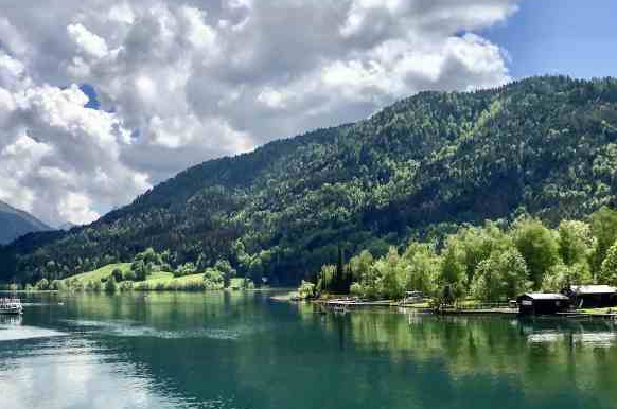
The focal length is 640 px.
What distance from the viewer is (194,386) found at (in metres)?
69.4

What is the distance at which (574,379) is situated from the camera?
68.5 metres

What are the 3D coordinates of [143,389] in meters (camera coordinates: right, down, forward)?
(-17.86, 20.15, 66.80)

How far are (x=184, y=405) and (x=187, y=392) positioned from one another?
692 cm

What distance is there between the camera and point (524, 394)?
202ft

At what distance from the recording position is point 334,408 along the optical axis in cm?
5719

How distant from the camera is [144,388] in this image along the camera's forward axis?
221ft

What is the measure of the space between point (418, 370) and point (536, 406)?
74.4 ft

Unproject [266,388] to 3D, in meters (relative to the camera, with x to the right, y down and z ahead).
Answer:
(-4.58, 20.10, 68.23)

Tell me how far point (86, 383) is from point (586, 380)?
53.7 m

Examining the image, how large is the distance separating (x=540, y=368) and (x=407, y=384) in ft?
59.6

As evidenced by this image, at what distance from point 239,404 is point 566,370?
38.8 metres

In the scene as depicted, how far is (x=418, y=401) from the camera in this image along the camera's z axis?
59.8 m

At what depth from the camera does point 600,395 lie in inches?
2370

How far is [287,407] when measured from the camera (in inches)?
2282

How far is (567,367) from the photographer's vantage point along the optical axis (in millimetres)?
77203

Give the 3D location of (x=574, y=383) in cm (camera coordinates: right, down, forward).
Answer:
(2656, 1825, 6664)

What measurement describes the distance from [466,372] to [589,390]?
15.3m
